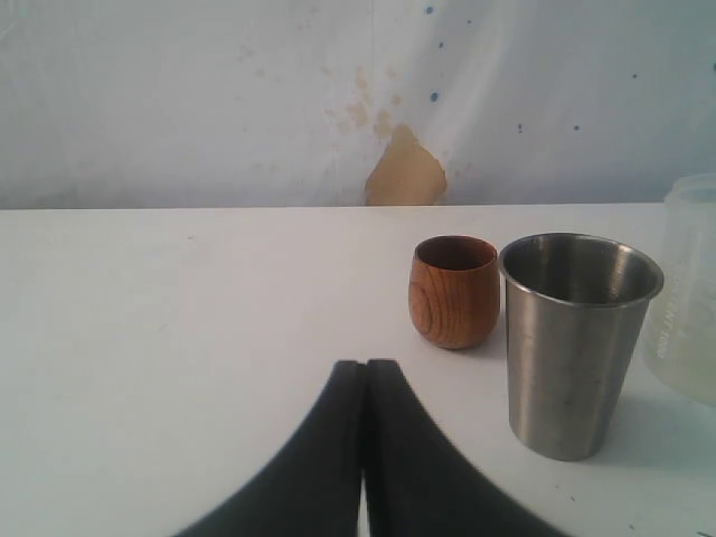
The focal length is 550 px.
**dist the steel cup seen at (577, 336) to the frosted tub seen at (696, 291)? A rough figure will do.**
126 mm

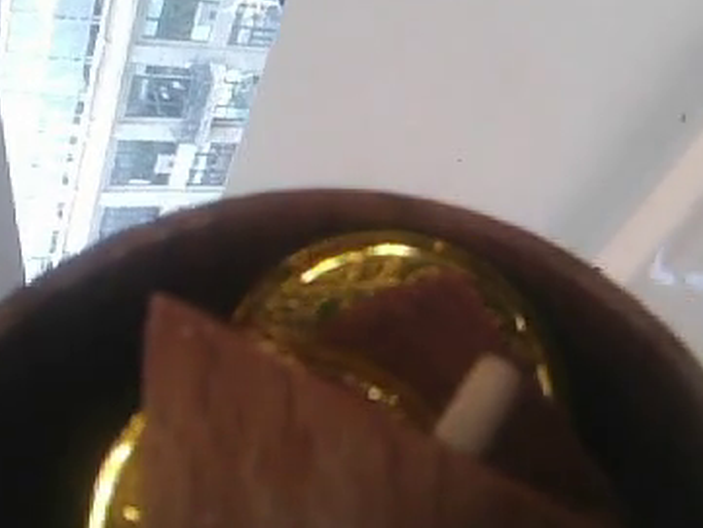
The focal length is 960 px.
**dist the spot at pixel (73, 170) to the spot at pixel (491, 45)? A rough figure will do.**
2482 mm

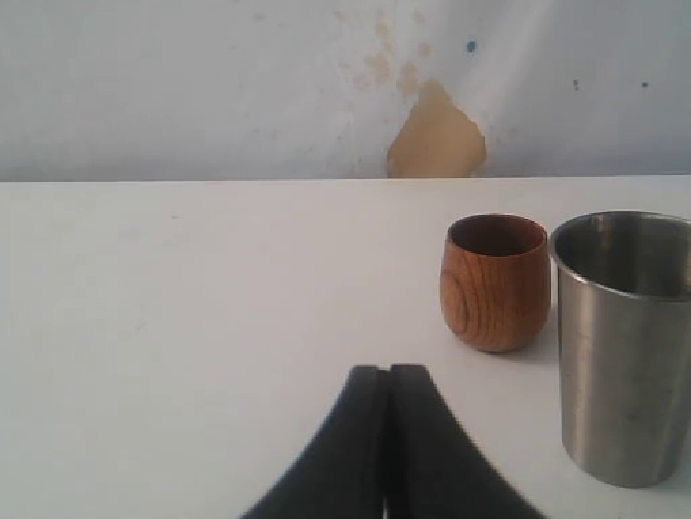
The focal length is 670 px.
**dist the steel tumbler seen at (645, 343) to the brown cup seen at (494, 283)? A rough figure will do.**
121 mm

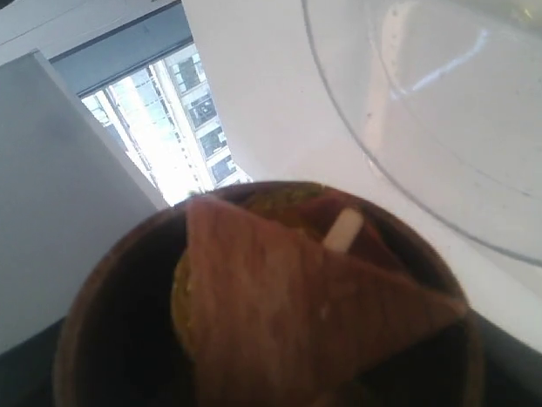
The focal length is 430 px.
**dist the spot at pixel (8, 25) to the spot at pixel (442, 174)? A rough figure will do.**
2178 mm

